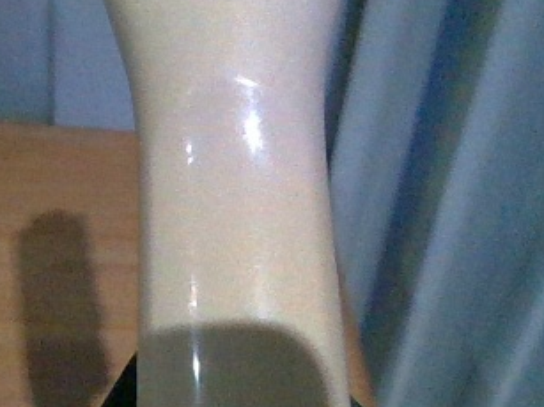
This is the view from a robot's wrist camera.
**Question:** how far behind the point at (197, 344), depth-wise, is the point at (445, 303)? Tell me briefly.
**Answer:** 68.6 centimeters, approximately.

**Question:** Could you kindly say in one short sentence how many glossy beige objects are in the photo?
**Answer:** There is one glossy beige object in the photo.

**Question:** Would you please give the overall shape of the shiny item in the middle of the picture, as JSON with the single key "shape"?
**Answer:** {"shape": "rounded column that widens toward the top"}

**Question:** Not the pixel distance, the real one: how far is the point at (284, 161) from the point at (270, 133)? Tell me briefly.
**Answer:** It comes to 0.4 centimeters.

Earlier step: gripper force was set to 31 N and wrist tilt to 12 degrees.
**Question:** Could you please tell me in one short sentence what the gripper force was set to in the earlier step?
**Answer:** The gripper force was set to 31 N.

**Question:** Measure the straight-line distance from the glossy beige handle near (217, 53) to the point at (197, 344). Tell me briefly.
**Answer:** Looks like 3.5 centimeters.

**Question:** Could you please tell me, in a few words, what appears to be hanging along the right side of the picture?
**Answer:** Blue folded fabric, like a curtain

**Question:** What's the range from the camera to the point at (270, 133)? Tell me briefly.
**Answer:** Roughly 8.3 centimeters from the viewpoint.

